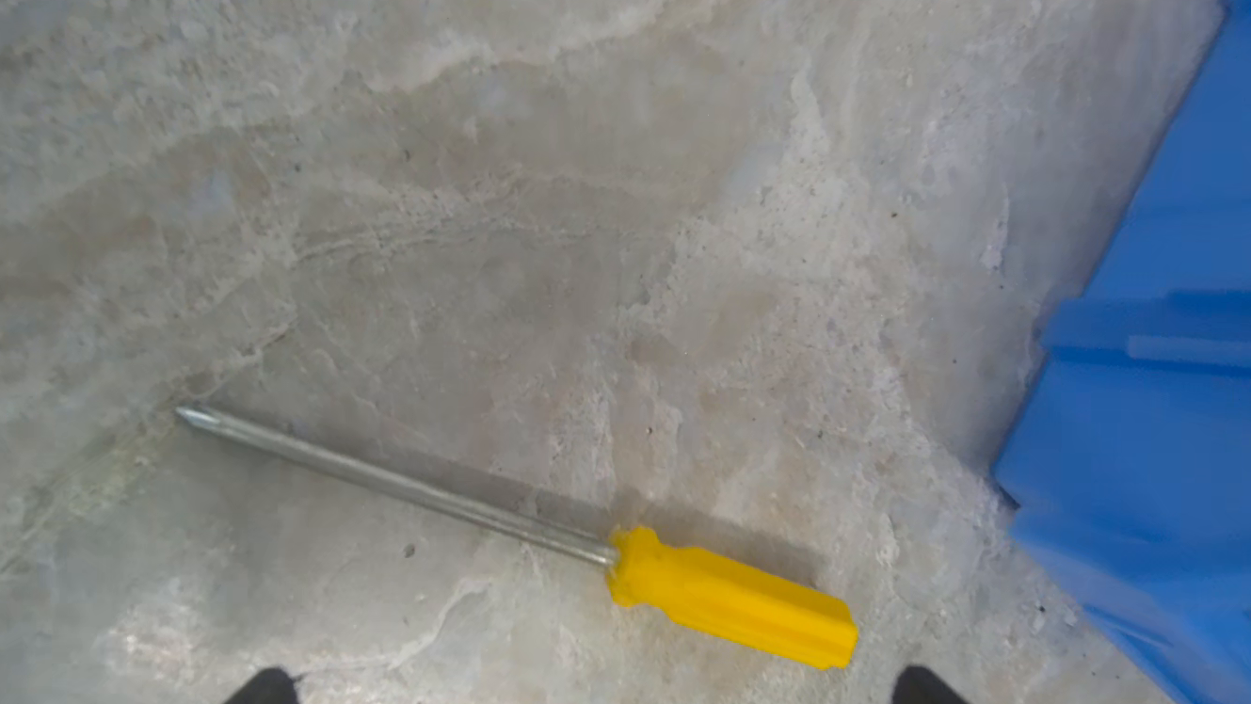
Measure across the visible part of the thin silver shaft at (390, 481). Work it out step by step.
Physical span ≈ 9.9 cm
Opposite edges: (176, 409), (618, 559)
Apparent span = √((618 - 176)² + (559 - 409)²) = 467 px
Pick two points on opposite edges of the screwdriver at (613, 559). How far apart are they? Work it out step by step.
Physical span ≈ 16.3 cm
Opposite edges: (178, 416), (856, 639)
Apparent span = √((856 - 178)² + (639 - 416)²) = 714 px
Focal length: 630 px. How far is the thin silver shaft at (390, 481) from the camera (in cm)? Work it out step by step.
Depth = focal length · physical span / apparent span = 630 · 9.9 / 467 = 13.4 cm
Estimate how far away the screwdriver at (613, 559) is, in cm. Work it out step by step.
Depth = focal length · physical span / apparent span = 630 · 16.3 / 714 = 14.4 cm
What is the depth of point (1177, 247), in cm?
18.3
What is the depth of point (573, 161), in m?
0.147
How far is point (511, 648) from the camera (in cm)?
14.9
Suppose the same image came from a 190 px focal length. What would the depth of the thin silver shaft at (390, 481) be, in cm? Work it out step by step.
Depth = focal length · physical span / apparent span = 190 · 9.9 / 467 = 4.0 cm
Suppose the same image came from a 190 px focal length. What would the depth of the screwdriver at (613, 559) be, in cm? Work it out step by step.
Depth = focal length · physical span / apparent span = 190 · 16.3 / 714 = 4.3 cm
